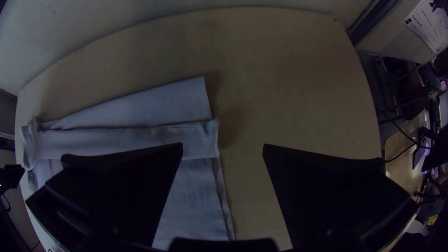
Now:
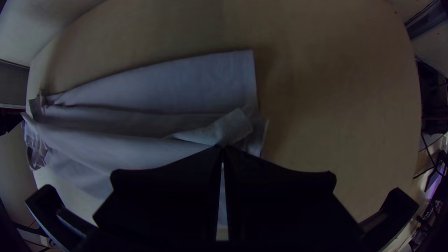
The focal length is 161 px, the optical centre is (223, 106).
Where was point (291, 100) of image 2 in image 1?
[236, 108]
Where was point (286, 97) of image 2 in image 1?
[232, 106]
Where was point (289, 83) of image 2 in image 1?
[234, 96]
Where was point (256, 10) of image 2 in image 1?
[208, 46]
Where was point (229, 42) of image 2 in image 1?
[189, 72]
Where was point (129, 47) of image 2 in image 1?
[116, 80]
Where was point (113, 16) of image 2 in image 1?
[100, 53]
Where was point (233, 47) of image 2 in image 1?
[191, 75]
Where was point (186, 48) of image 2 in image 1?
[159, 79]
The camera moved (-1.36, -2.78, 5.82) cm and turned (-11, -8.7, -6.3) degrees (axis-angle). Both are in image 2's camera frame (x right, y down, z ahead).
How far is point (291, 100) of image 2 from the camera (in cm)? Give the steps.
Match in image 1: (236, 108)
Lens distortion: too large to triangulate
Estimated depth ≈ 14.1 cm
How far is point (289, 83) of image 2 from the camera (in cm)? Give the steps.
Match in image 1: (234, 96)
Lens distortion: too large to triangulate
Estimated depth ≈ 14.1 cm
